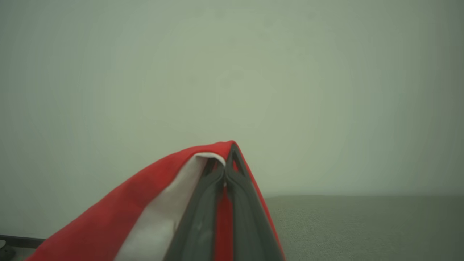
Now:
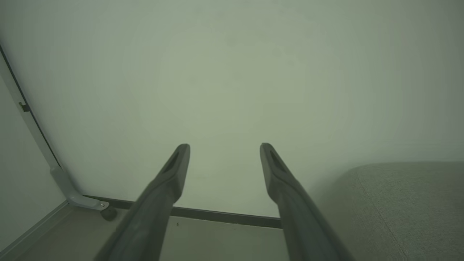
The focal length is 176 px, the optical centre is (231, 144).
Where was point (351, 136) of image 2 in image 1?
[254, 175]
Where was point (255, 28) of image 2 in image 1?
[178, 87]
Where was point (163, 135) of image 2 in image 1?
[84, 166]
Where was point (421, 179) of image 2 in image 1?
[293, 213]
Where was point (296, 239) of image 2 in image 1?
on the gripper
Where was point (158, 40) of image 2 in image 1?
[88, 80]
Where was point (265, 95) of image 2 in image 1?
[187, 139]
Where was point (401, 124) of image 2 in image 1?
[288, 168]
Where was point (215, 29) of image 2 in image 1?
[144, 81]
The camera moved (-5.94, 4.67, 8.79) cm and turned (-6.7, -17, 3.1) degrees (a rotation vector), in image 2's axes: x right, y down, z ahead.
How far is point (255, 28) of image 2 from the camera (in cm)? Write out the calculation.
In image 1: (178, 87)
Lens distortion: small
Without the rotation = (178, 87) rotated by (6.7, 17, -3.1) degrees = (227, 68)
Shift in y = 68 − 28 = 40 px
Pixels from centre = 68 − 144 = -76 px
Depth = (focal length × move down − pixels from centre × move ahead) ÷ shift = (176 × 4.67 − (-76) × 8.79) ÷ 40 = (821.92 − (-668.04)) ÷ 40 = 1489.96 ÷ 40 = 37.2 cm
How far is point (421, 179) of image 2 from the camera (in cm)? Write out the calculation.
In image 1: (293, 213)
Lens distortion: too large to triangulate
Depth by eye ≈ 30.2 cm
